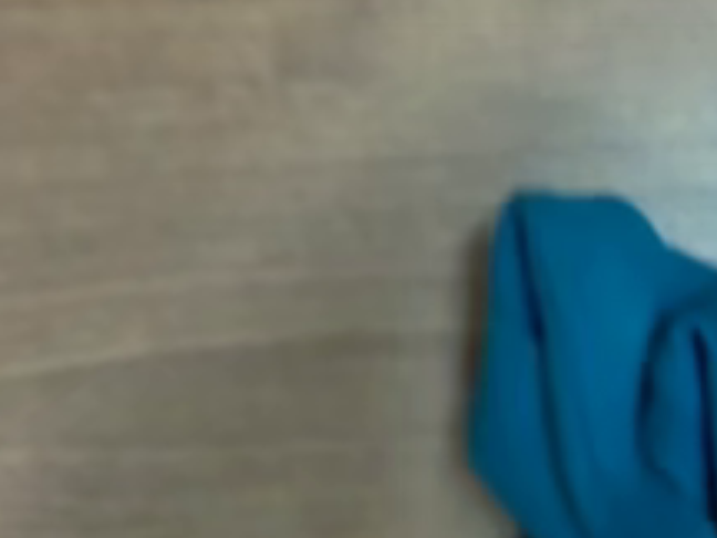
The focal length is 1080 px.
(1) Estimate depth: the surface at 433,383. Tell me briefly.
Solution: The z-distance from the camera to the surface at 433,383 is 347 mm.
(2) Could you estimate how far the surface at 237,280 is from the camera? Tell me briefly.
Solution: Seen from the camera, the surface at 237,280 lies at a depth of 363 mm.
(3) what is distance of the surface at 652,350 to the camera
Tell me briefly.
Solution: The range from the camera to the surface at 652,350 is 305 mm.
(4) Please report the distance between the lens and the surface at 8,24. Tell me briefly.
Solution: Along the camera's viewing axis, the surface at 8,24 is 390 mm out.
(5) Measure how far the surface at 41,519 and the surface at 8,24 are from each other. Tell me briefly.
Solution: Going straight from the surface at 41,519 to the surface at 8,24 covers 162 mm.
